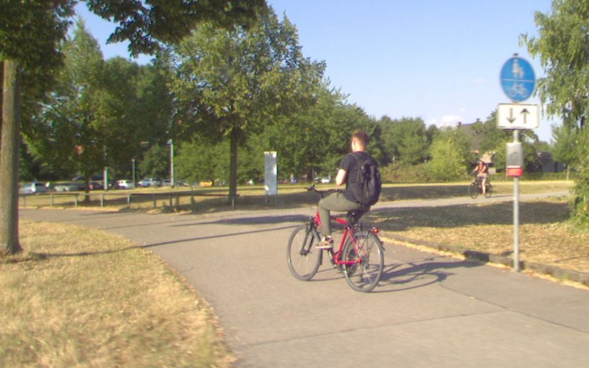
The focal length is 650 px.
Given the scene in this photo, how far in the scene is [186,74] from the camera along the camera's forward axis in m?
24.6

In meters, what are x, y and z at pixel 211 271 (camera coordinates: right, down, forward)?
(-1.20, 1.24, 9.74)

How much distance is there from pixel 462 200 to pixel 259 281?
817 inches

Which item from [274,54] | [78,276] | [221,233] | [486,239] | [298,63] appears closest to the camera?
[78,276]

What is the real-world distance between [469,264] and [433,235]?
12.6 ft

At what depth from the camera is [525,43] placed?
3197 cm

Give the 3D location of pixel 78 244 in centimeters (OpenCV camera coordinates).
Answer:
(-454, 123, 1441)

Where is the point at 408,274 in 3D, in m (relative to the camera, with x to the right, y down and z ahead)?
(1.57, 1.19, 8.72)

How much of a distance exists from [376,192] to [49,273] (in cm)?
562

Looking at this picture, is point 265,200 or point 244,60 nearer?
point 244,60

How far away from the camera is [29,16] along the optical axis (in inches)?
383

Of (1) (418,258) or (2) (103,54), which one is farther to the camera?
(2) (103,54)

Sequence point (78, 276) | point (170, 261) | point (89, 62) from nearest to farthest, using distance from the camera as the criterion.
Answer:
point (78, 276) < point (170, 261) < point (89, 62)

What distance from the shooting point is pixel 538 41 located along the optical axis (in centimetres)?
3267

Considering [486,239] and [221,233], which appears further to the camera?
[221,233]

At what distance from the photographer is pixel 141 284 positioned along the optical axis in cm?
906

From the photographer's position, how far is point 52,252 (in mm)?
12422

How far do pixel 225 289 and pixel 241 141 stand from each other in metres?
19.2

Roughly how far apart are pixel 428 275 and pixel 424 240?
11.8ft

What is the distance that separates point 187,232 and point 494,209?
11.6 meters

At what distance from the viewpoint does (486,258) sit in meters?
9.24

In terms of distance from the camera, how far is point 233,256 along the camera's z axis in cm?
1118

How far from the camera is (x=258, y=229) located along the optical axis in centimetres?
1585
